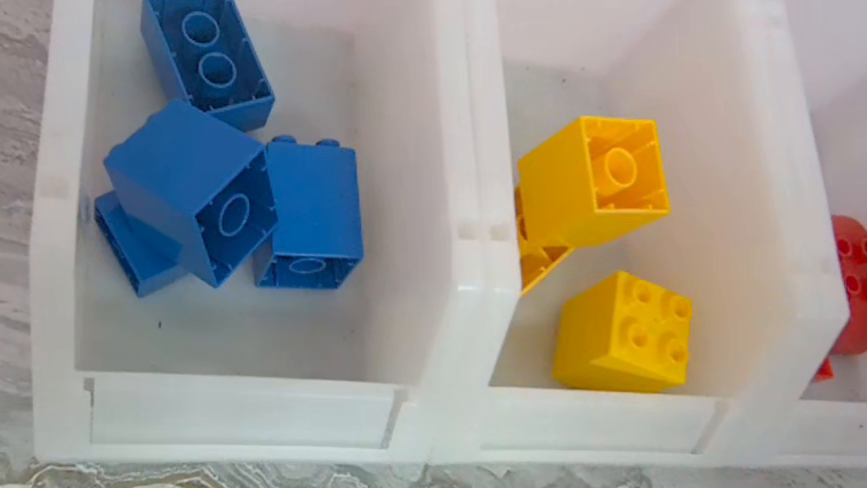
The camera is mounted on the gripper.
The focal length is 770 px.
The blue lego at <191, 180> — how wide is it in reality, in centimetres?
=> around 4.9 centimetres
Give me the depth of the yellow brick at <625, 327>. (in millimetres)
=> around 271 millimetres
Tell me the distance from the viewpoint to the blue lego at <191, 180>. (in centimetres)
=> around 22.2 centimetres
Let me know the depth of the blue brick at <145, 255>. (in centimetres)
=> around 25.4 centimetres
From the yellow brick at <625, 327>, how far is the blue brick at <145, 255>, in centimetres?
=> around 16.6 centimetres
